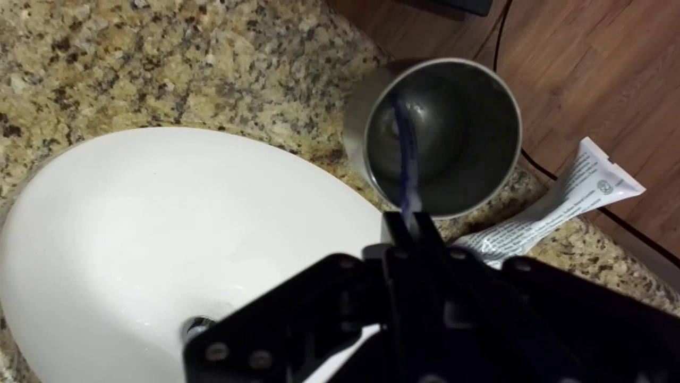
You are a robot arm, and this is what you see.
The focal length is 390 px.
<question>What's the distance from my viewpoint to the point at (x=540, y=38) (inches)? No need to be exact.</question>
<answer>Around 46 inches.</answer>
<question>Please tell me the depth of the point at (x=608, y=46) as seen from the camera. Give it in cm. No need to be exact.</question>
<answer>Its depth is about 118 centimetres.</answer>
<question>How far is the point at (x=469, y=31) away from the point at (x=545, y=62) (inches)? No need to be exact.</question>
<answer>Around 10 inches.</answer>
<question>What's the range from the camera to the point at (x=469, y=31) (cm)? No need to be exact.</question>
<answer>Somewhere near 116 centimetres.</answer>
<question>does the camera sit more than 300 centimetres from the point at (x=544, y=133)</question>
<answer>no</answer>
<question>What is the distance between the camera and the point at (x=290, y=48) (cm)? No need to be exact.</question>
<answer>It's roughly 29 centimetres from the lens.</answer>
